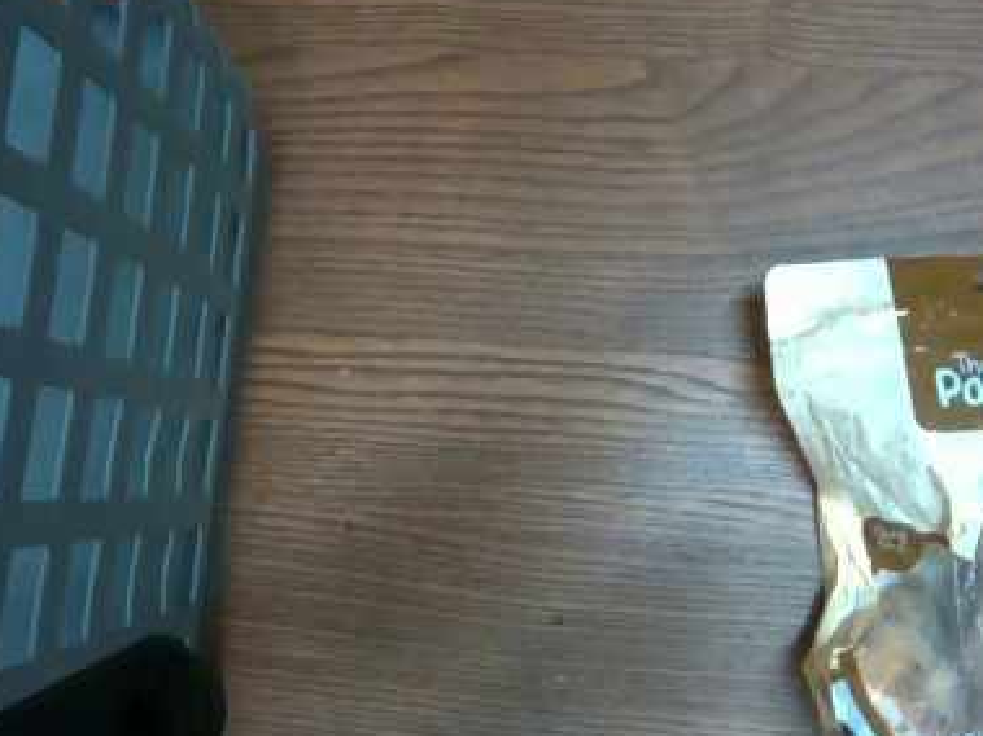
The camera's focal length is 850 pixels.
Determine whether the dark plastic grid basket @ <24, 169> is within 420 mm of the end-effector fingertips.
yes
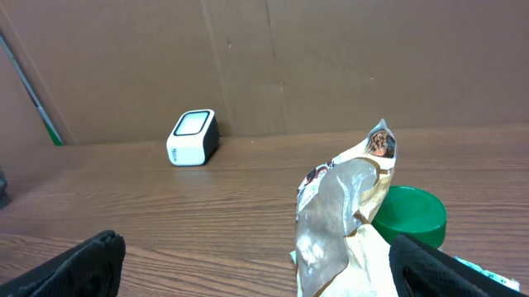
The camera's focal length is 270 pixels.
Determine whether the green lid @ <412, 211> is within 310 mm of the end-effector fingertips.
yes
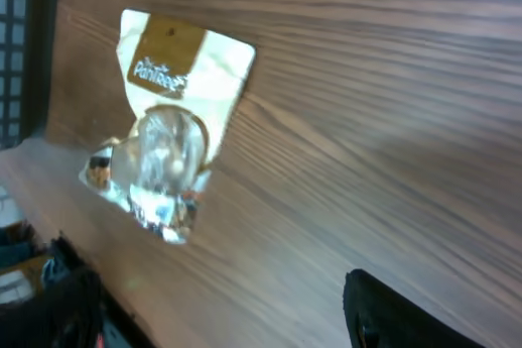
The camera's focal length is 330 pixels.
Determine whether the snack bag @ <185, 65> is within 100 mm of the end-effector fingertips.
no
